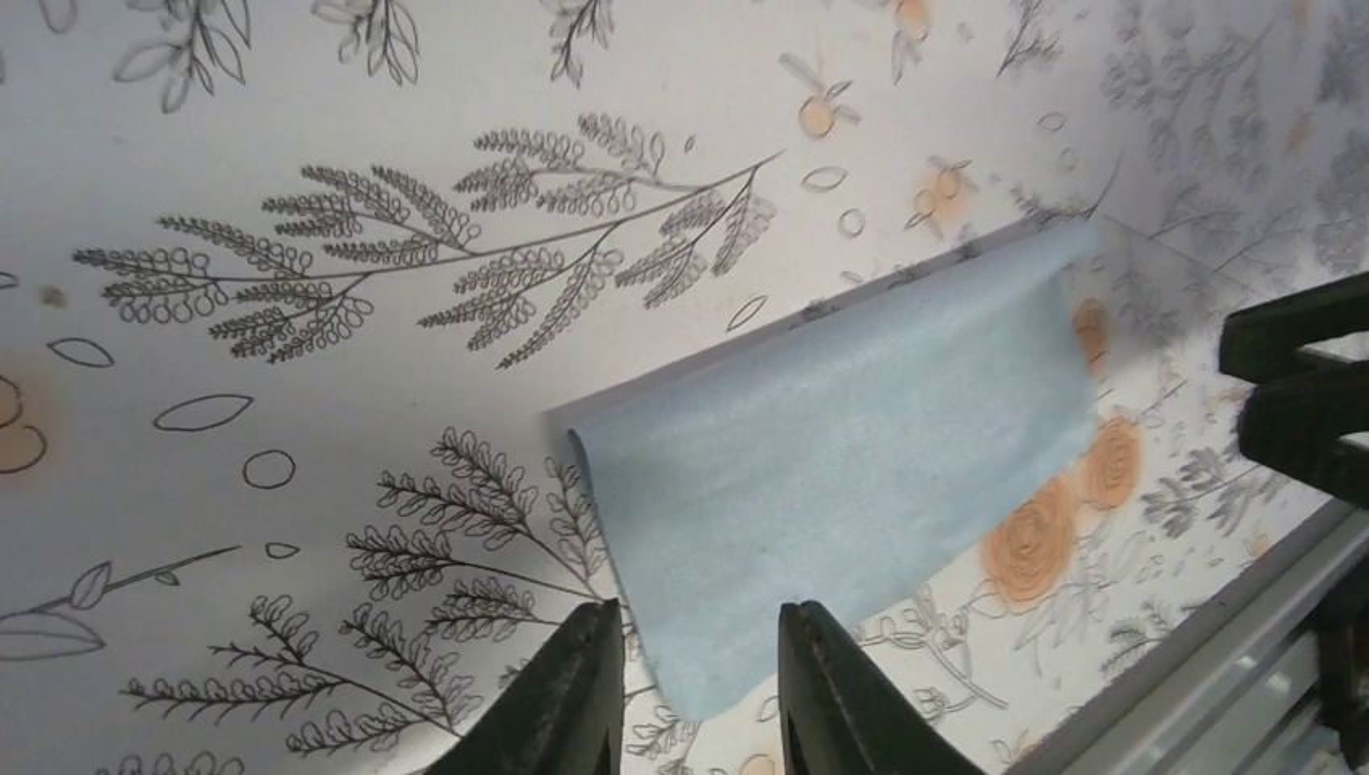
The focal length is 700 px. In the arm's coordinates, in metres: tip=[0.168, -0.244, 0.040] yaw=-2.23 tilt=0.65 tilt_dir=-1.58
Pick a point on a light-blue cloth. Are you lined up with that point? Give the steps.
Light-blue cloth: at (801, 475)
Where the gripper would land if lowered vertically: (600, 570)
Error right in the image ≈ 0.044 m
Error up in the image ≈ 0.013 m
Image right, in the arm's axes = (cos(yaw), sin(yaw)) = (cos(-2.23), sin(-2.23)) = (-0.612, -0.790)
Image up, in the arm's axes = (-sin(yaw), cos(yaw)) = (0.790, -0.612)
Move = error right × image right + error up × image up = 0.044 × (-0.612, -0.790) + 0.013 × (0.790, -0.612) = (-0.017, -0.043) m
New position = tip + move = (0.168, -0.244) + (-0.017, -0.043) = (0.151, -0.287) m
Distance to move = √((-0.017)² + (-0.043)²) = 0.046 m
Lined up (within 0.02 m)? 0.046 ≥ 0.02, so no
